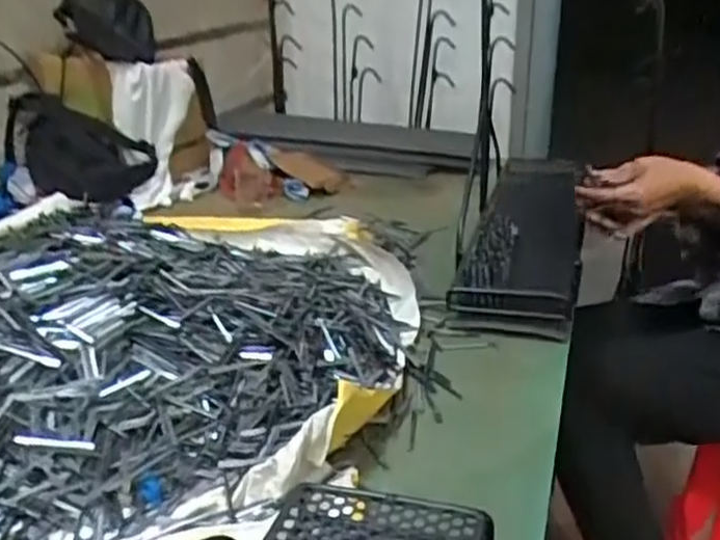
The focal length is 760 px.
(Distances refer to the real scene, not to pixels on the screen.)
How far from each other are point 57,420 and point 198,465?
159 millimetres

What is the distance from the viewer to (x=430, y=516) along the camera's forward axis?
534 mm

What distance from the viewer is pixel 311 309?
2.918 feet

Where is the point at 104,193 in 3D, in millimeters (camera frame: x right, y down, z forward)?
(-458, -137, 1385)

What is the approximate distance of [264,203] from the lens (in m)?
1.500

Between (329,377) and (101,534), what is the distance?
0.891ft

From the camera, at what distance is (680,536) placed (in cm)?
109.8

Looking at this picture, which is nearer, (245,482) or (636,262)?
(245,482)

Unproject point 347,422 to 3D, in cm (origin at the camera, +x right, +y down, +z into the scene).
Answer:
(-1.2, 14.4, 71.4)

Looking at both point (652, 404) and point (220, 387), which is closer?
point (220, 387)

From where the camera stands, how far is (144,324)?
83.5 cm

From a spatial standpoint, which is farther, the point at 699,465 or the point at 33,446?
the point at 699,465

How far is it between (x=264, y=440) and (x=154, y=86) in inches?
37.51

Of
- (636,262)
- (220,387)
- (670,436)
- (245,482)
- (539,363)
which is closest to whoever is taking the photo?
(245,482)

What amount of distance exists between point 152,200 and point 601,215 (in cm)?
85.3

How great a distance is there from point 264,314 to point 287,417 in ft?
0.514

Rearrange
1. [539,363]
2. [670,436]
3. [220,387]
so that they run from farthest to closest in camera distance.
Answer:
[670,436] → [539,363] → [220,387]

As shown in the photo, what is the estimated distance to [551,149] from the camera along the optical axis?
7.482ft

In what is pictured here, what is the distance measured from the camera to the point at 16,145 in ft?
5.036

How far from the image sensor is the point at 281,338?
81.2 centimetres

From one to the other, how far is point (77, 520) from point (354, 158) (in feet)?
3.916

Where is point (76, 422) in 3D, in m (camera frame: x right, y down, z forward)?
(-0.266, 0.143, 0.725)

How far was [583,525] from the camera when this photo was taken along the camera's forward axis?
42.55 inches
